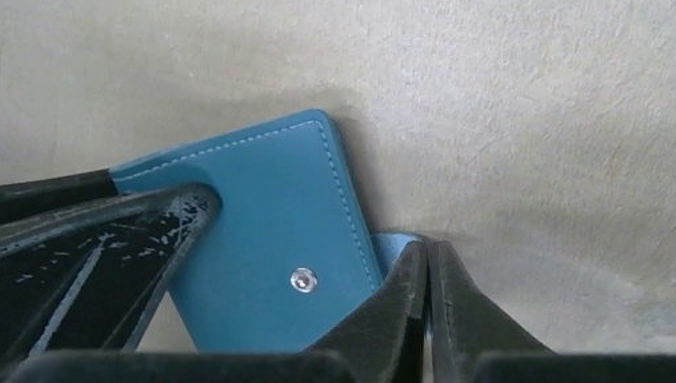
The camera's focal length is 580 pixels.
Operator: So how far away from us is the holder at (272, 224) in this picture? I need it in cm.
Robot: 19.0
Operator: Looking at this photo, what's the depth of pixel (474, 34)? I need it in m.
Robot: 0.154
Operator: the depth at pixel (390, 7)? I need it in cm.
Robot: 16.4
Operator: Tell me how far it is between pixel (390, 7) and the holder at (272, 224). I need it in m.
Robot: 0.076
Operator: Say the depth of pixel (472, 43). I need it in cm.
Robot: 15.5
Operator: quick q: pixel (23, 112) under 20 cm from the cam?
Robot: No
